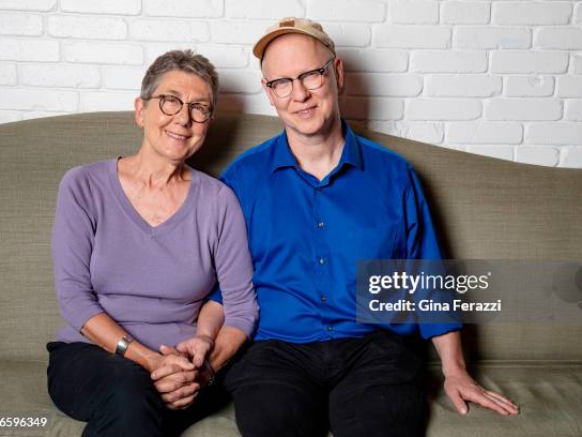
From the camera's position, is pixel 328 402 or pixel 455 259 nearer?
pixel 328 402

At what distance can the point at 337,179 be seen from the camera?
1875 mm

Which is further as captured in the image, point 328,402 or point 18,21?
point 18,21

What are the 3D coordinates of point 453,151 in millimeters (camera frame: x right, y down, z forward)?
(510, -210, 2206)

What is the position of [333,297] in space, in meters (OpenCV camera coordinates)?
(0.11, 0.20, 1.82)

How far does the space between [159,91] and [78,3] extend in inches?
25.0

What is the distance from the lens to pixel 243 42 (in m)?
2.27

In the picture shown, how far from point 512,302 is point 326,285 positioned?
2.09ft

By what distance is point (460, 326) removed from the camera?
1868 millimetres

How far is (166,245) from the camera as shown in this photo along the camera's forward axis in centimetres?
177

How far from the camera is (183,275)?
177 centimetres

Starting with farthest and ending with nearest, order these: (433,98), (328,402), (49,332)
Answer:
1. (433,98)
2. (49,332)
3. (328,402)

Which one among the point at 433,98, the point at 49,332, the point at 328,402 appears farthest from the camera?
the point at 433,98

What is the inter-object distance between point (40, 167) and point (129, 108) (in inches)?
15.4

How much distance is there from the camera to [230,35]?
227cm

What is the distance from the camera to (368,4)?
229 centimetres

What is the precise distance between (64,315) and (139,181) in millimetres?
384

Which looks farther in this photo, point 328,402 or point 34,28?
point 34,28

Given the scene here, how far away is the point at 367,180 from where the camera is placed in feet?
6.19

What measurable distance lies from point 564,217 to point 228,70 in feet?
3.79

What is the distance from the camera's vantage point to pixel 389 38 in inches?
91.5

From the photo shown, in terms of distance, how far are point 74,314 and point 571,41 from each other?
1832 millimetres

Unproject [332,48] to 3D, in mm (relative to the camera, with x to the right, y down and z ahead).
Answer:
(110, -452, 1874)
